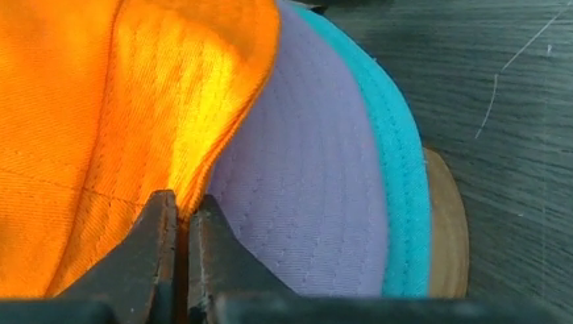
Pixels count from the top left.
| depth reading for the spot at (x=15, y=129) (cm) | 13.9 |
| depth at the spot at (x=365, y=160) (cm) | 17.4 |
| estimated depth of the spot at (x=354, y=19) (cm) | 36.5 |
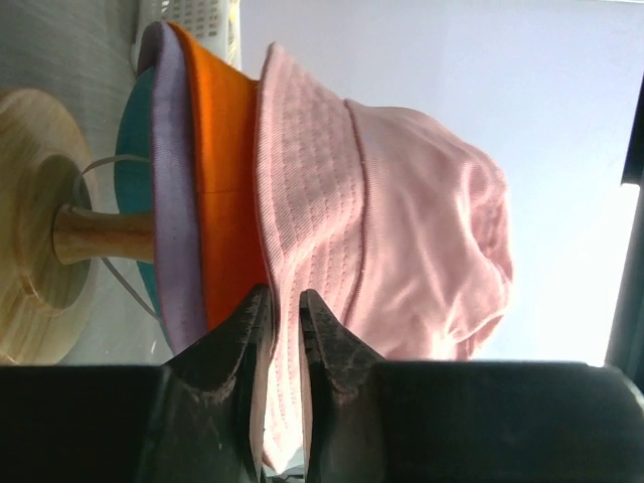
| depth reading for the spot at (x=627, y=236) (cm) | 235.1 |
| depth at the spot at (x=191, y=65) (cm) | 14.8 |
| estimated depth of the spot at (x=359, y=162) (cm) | 18.1 |
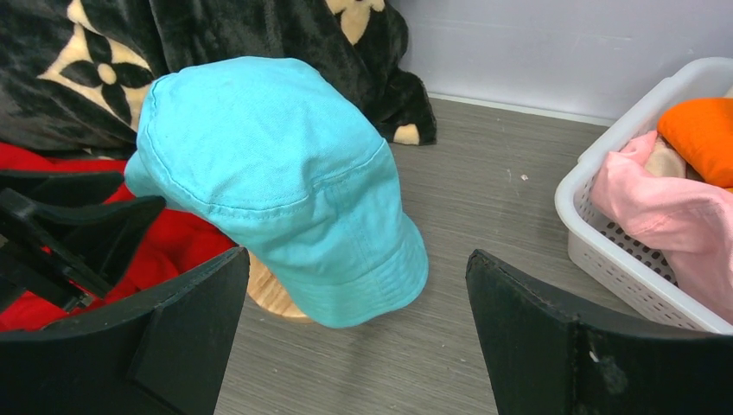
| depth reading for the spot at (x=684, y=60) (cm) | 40.2 |
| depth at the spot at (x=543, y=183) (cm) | 43.2 |
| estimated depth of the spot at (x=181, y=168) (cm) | 21.0 |
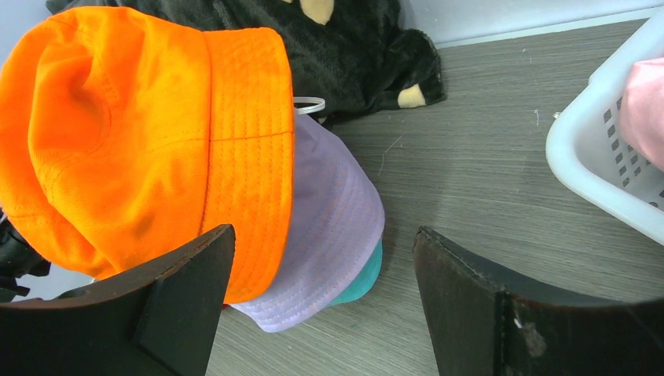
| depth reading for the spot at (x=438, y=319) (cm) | 11.5 |
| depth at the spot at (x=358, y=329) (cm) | 32.3 |
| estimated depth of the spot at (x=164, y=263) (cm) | 9.8 |
